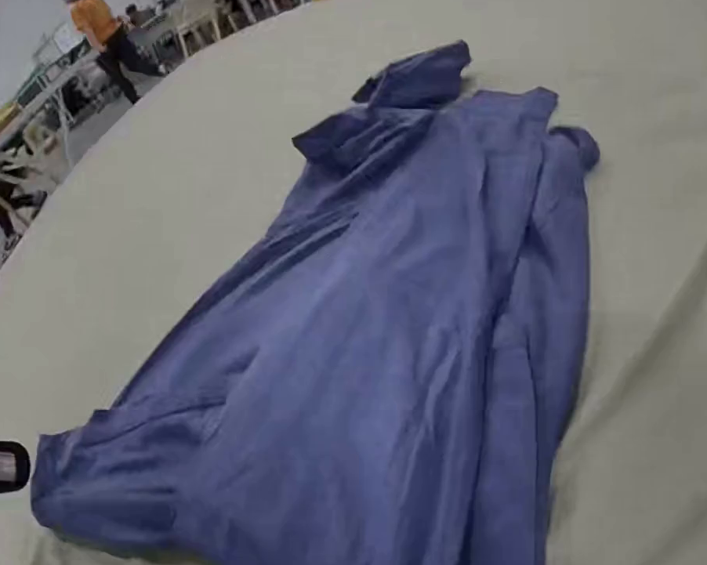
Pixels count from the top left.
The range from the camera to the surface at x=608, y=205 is 26.4cm.
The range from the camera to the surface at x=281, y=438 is 18.0cm.
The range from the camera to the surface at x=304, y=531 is 16.3cm.
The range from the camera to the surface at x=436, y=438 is 17.3cm.
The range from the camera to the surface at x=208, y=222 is 46.1cm.
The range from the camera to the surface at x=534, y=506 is 15.7cm.
